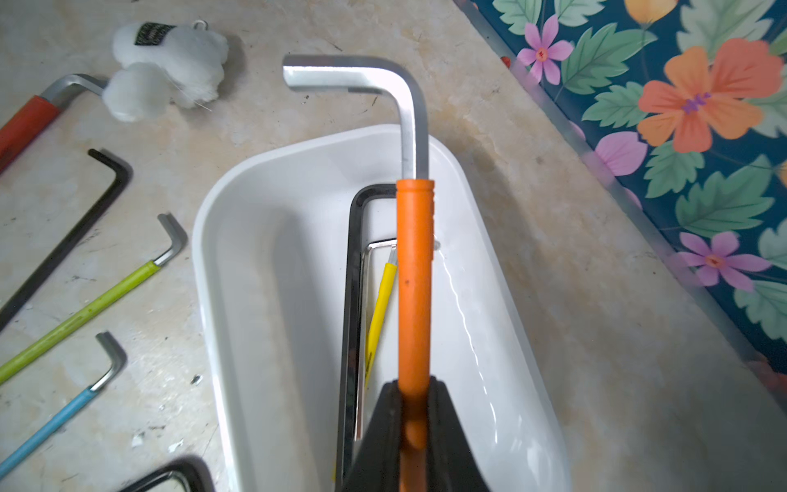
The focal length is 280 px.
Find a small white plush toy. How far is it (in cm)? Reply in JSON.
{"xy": [166, 64], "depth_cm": 20.3}
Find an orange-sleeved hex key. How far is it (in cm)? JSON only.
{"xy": [413, 276], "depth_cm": 7.7}
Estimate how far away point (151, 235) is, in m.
0.213
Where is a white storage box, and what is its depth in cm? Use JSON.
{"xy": [205, 256], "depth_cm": 15.4}
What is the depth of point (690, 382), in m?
0.232
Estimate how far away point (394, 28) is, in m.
0.283
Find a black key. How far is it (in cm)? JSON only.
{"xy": [352, 298], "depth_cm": 20.7}
